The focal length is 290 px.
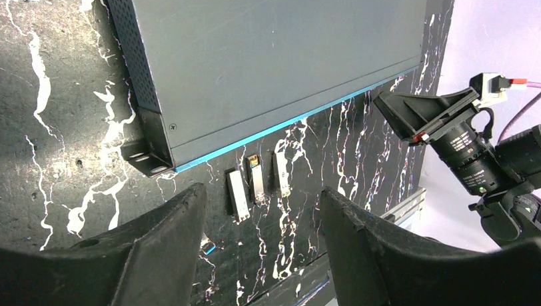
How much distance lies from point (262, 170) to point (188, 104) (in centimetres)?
15.2

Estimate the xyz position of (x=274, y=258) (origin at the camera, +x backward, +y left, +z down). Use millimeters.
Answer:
(-397, -6, 145)

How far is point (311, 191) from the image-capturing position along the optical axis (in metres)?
0.421

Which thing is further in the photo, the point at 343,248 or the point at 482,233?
the point at 482,233

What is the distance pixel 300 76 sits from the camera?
0.923 ft

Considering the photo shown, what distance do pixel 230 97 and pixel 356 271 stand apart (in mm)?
172

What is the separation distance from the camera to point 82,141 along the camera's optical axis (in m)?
0.202

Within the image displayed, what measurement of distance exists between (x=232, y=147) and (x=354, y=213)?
0.157 m

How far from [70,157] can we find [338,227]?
19.1 centimetres

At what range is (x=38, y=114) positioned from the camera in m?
0.181

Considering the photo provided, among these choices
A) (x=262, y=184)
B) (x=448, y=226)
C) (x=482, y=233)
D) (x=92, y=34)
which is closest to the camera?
(x=92, y=34)

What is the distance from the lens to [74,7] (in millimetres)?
181

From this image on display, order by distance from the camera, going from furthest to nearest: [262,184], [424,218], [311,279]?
[424,218] → [311,279] → [262,184]

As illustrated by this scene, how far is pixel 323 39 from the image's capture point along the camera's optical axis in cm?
29.2

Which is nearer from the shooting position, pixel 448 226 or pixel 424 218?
pixel 448 226

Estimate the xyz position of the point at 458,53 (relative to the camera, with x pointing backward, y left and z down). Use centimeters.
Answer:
(-67.9, -44.3, -23.5)

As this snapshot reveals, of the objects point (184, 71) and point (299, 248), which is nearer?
point (184, 71)

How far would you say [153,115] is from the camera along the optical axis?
20.3cm

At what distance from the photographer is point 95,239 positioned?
0.076 meters

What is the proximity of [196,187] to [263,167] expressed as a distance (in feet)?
0.677

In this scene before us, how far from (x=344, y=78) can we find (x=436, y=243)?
0.933ft

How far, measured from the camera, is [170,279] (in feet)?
0.306

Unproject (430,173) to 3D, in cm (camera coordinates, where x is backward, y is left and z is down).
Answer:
(-77.4, -42.9, 5.5)
